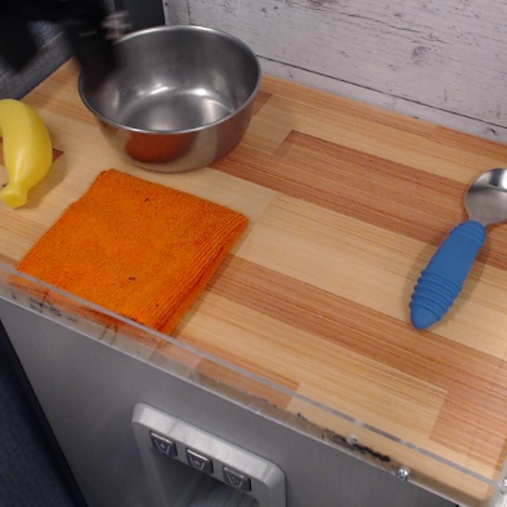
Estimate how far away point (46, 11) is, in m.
0.395
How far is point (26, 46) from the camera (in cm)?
44.0
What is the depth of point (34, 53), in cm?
44.7
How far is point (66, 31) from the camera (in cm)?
38.3
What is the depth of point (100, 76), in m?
0.408
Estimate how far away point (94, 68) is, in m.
0.400
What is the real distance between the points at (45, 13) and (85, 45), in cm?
3.2
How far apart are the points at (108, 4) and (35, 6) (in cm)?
3.9
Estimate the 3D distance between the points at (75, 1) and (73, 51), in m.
0.026
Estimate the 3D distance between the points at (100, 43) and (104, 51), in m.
0.019
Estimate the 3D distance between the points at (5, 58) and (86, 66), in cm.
6.4
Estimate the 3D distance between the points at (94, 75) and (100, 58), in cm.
1.3
